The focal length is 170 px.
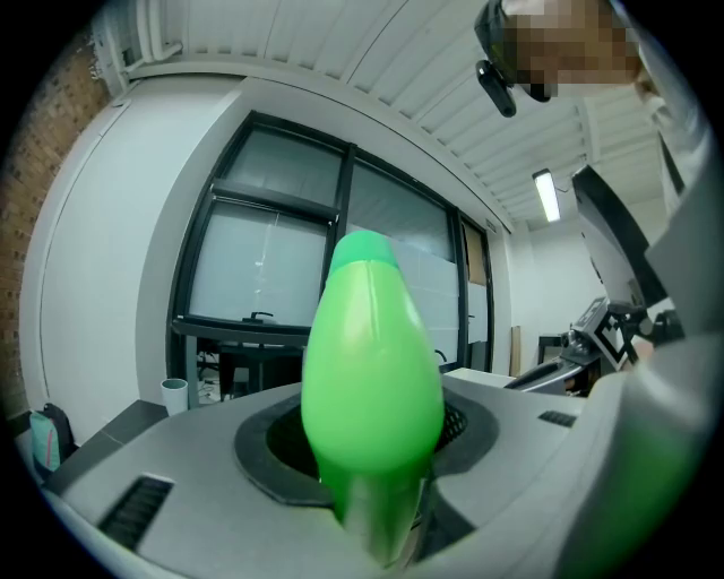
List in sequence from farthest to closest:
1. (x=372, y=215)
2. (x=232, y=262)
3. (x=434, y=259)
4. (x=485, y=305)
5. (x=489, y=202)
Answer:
1. (x=485, y=305)
2. (x=489, y=202)
3. (x=434, y=259)
4. (x=372, y=215)
5. (x=232, y=262)

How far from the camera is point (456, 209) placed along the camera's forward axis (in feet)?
6.74

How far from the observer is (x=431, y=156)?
139.7cm

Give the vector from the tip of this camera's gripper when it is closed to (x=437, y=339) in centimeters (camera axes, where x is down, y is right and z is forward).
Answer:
(50.0, 75.7, 153.9)

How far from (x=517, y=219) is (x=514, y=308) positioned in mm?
1684

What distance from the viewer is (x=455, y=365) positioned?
178.8 cm

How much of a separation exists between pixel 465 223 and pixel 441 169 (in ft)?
3.28

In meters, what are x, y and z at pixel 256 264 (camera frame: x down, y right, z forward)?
(-0.137, -0.648, 0.927)

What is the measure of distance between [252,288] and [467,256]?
7.905 ft

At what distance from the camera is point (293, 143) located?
3.766 ft

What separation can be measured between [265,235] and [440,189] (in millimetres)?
1954

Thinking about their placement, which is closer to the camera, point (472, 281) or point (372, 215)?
point (372, 215)

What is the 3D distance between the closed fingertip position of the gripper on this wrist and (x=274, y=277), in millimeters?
1034

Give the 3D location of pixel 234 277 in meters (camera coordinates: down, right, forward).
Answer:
(-0.053, -0.753, 0.860)

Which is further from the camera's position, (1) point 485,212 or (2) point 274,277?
(1) point 485,212

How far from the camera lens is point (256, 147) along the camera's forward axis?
989 mm

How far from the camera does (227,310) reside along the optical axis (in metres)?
0.82

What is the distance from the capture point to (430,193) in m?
1.84

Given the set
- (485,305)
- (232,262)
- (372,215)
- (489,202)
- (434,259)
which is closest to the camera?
(232,262)

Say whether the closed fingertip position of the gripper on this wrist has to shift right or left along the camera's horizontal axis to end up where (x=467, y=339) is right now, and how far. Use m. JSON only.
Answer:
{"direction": "right", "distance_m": 1.241}

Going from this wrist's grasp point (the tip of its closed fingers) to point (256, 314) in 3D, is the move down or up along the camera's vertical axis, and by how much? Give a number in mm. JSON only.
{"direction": "down", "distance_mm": 110}

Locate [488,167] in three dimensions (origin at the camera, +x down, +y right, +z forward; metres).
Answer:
(-1.464, 1.531, 1.564)

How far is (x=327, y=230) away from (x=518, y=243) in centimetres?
330.6

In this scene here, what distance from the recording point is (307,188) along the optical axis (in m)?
1.17

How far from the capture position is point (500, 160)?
4.545 feet

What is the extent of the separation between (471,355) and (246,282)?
259.1 cm
